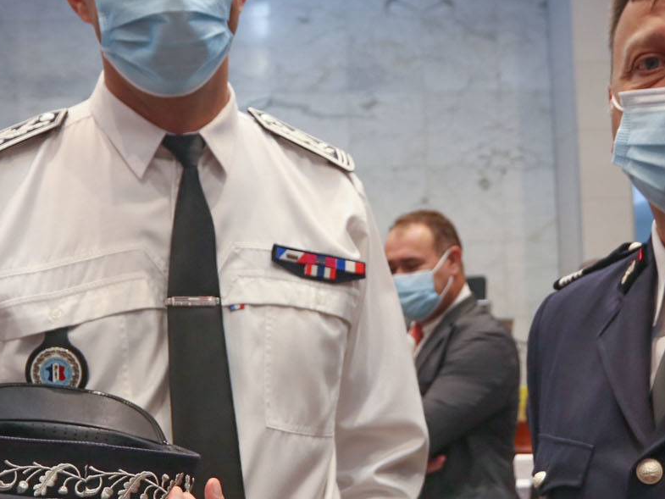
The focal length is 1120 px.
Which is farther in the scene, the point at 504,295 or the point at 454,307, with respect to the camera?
the point at 504,295

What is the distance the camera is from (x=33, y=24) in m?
10.7

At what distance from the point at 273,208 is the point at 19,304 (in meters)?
0.39

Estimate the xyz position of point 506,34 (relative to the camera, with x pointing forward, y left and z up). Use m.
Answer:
(10.77, -1.68, 2.08)

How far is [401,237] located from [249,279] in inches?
89.9

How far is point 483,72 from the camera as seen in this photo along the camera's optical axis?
35.3ft

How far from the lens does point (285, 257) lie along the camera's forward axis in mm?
1601

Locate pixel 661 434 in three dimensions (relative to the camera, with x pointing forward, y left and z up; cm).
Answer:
(131, -39, -22)

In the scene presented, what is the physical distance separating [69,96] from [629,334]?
31.8ft

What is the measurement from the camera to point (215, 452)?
143 centimetres

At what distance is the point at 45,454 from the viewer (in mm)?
1158

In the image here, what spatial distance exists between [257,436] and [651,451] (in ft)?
1.69

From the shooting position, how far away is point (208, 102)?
1.68 m

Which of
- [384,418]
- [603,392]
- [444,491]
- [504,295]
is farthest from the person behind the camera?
[504,295]

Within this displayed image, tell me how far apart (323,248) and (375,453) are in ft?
1.10

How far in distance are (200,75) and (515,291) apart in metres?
9.22

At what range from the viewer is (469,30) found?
10758mm

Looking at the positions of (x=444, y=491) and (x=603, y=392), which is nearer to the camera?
(x=603, y=392)

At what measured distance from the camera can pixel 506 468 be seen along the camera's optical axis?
3.44 m

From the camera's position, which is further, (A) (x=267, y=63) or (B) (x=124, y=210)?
(A) (x=267, y=63)

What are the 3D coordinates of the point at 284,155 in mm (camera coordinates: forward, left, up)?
(1771, 75, 147)

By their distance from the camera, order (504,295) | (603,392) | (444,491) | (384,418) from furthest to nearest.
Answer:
(504,295)
(444,491)
(384,418)
(603,392)

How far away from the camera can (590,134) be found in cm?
1001
